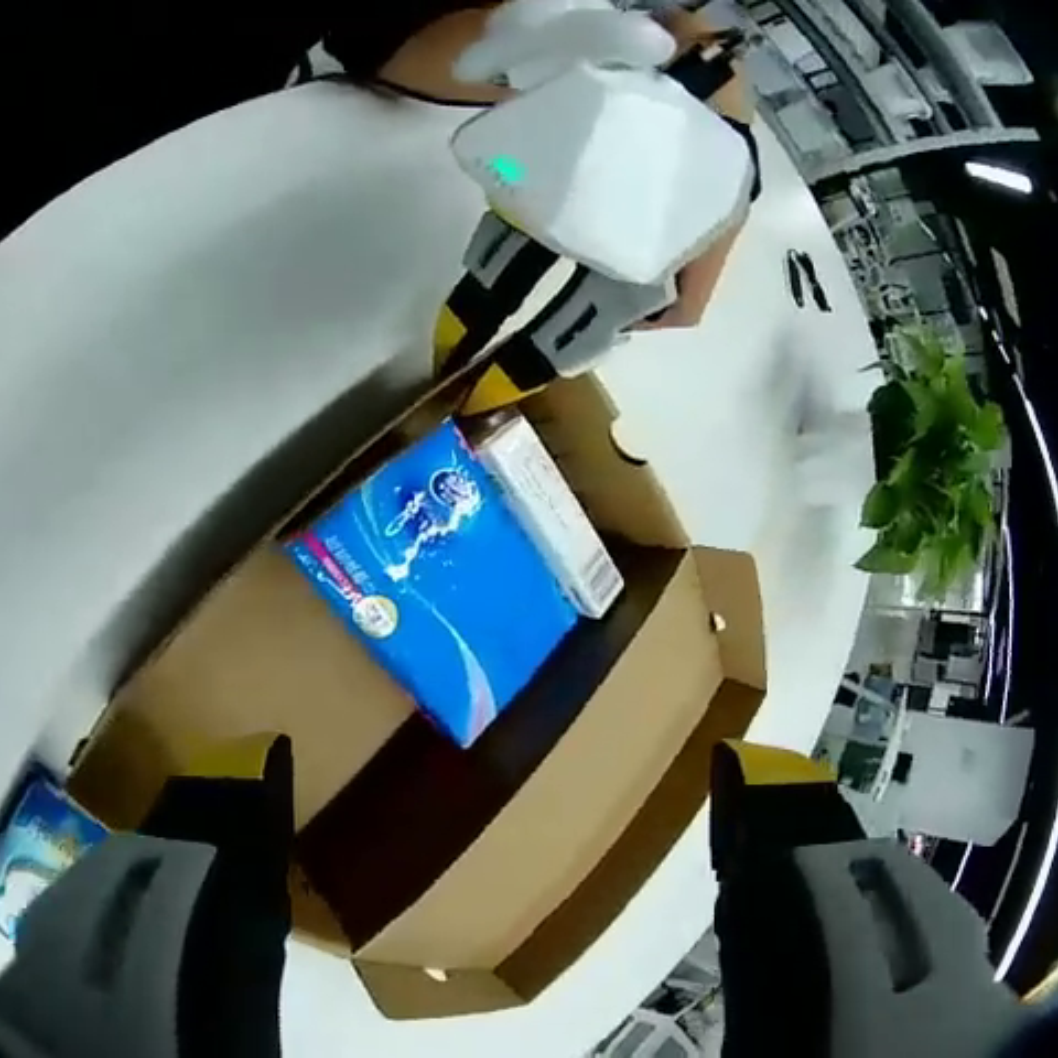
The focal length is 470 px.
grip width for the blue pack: 9.2 cm.
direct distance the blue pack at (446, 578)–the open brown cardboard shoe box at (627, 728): 13.9 cm.
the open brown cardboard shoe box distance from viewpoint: 24.2 cm.
